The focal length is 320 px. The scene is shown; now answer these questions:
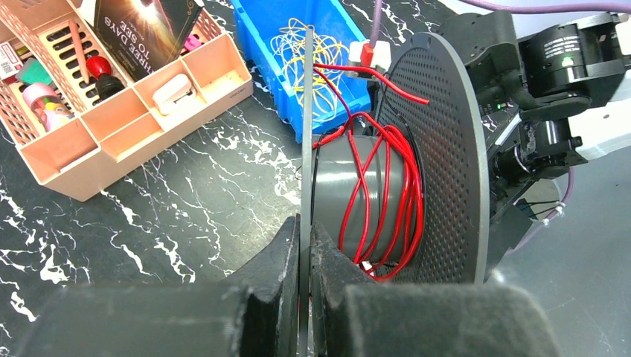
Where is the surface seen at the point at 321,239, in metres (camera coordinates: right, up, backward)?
(0.004, -0.019, -0.108)

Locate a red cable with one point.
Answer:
(387,193)

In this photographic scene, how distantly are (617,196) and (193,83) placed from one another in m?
0.75

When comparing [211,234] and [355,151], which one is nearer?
[355,151]

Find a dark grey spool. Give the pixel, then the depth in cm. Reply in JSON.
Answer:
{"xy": [439, 156], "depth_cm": 14.7}

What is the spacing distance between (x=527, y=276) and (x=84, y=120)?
0.70m

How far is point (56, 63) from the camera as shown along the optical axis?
0.55m

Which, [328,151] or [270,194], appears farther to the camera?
[270,194]

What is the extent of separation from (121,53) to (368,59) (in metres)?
0.42

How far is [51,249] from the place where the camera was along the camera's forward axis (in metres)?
0.46

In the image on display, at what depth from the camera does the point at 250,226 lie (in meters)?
0.50

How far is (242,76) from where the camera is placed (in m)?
0.56

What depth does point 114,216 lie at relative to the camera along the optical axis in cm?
48.2

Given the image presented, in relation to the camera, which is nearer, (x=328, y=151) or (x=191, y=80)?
(x=328, y=151)

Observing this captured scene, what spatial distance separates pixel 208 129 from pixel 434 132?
0.45 metres

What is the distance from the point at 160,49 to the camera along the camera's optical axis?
471 mm

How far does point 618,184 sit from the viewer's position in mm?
573

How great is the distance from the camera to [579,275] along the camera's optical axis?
517mm

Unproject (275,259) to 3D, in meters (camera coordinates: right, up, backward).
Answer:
(-0.010, -0.022, -0.090)
